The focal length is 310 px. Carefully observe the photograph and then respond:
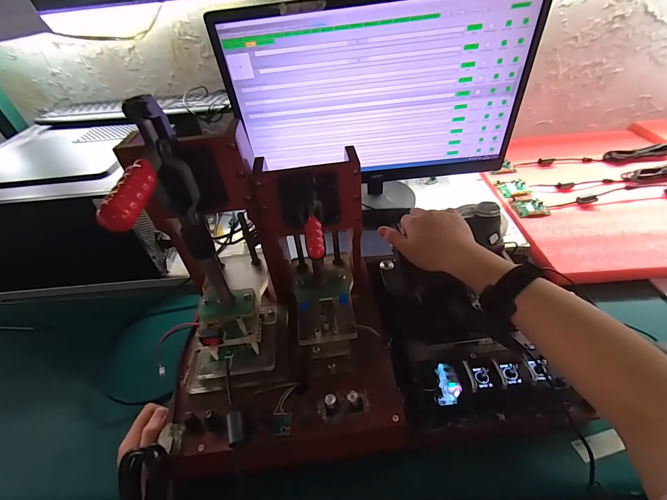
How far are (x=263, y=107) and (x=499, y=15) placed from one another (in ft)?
1.272

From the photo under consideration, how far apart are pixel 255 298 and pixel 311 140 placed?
364 mm

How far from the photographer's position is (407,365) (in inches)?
14.60

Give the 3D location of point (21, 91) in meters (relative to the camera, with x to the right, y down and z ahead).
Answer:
(-0.741, -0.377, 0.748)

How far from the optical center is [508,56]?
0.496 metres

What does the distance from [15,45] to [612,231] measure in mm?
1260

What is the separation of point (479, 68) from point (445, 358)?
45.3cm

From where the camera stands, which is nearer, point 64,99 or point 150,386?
point 150,386

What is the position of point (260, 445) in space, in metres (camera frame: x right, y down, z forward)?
(-0.070, 0.189, 0.304)

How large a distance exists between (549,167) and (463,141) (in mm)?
280

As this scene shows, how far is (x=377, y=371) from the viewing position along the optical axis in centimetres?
36.1

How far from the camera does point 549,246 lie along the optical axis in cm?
54.4

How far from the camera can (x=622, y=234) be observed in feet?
1.796

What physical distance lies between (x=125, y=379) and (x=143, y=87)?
668mm

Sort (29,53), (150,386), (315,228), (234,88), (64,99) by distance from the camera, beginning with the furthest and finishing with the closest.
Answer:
(64,99), (29,53), (234,88), (150,386), (315,228)

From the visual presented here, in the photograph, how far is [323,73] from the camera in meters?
0.521

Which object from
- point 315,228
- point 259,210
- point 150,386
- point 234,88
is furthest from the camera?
point 234,88

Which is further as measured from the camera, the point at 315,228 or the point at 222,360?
the point at 222,360

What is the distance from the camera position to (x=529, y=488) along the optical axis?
34.2 centimetres

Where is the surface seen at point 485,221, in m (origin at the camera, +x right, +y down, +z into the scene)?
(0.206, -0.038, 0.426)

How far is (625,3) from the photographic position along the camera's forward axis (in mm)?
647

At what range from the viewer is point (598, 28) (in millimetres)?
678

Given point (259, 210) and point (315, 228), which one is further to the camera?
point (259, 210)
